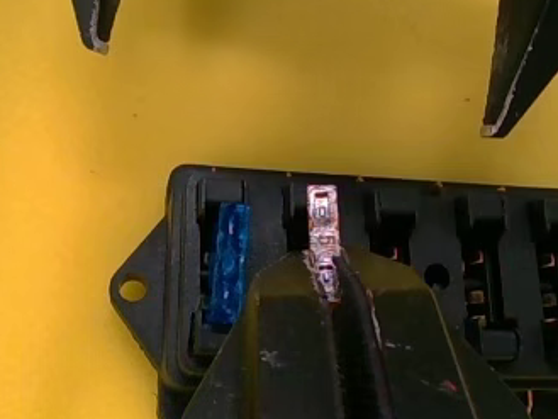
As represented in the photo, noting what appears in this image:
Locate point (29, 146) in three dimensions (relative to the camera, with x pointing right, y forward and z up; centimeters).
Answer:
(-5.1, 13.5, 1.3)

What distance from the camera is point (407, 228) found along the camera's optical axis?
4.91 inches

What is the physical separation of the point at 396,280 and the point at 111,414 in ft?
0.23

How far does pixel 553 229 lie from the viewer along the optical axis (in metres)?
0.13

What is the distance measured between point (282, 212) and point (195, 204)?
1.6cm

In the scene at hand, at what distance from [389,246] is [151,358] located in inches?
1.92

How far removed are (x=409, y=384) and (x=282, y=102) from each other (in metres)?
0.10

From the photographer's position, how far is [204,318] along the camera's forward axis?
11.1 cm

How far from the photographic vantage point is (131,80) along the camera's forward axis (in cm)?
14.3

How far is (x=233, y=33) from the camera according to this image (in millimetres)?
152

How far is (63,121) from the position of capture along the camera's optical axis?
13.7 centimetres

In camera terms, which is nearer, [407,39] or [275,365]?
[275,365]

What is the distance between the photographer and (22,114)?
0.447ft

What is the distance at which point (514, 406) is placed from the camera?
0.07 m

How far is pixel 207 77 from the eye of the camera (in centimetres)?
14.7

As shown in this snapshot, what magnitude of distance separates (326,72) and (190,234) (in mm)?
58

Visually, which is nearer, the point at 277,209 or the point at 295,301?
the point at 295,301

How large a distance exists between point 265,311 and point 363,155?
8.0 centimetres

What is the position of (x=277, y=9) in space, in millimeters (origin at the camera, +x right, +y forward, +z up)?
(0, 156, 47)

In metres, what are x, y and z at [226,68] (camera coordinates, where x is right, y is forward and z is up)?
(-0.012, 0.149, 0.032)

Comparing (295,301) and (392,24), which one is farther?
(392,24)
